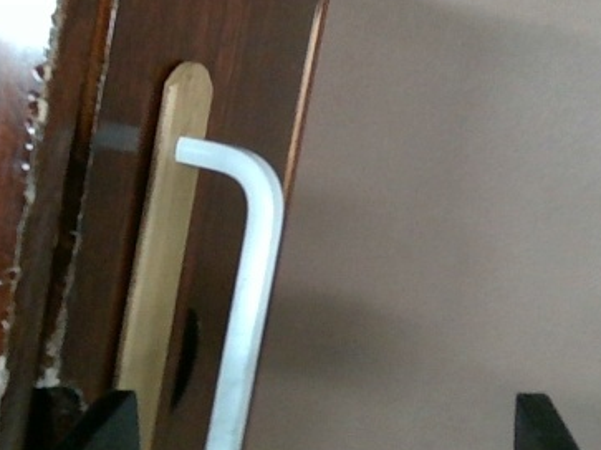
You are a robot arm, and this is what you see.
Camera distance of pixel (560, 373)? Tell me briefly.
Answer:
The range from the camera to pixel (560, 373) is 312 mm.
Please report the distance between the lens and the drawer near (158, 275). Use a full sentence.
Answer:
The camera is separated from the drawer near (158, 275) by 186 mm.
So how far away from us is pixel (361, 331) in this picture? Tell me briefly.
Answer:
The photo places pixel (361, 331) at a depth of 335 mm.
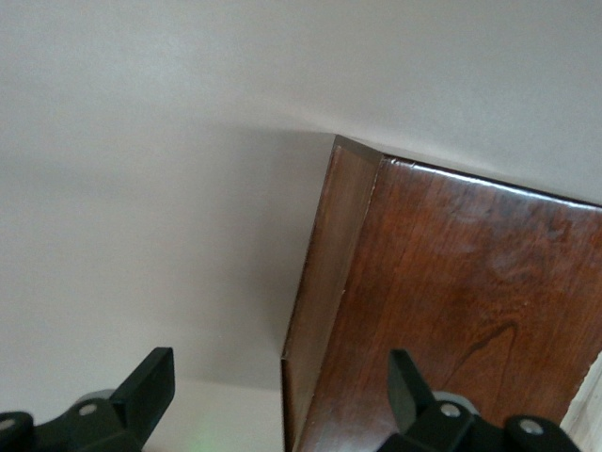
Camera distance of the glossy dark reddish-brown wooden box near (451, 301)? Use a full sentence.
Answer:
The range from the camera to the glossy dark reddish-brown wooden box near (451, 301) is 309 mm.
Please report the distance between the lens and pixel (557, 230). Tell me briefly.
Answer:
The camera is separated from pixel (557, 230) by 296 mm.
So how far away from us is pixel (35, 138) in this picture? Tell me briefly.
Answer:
The photo places pixel (35, 138) at a depth of 440 mm.
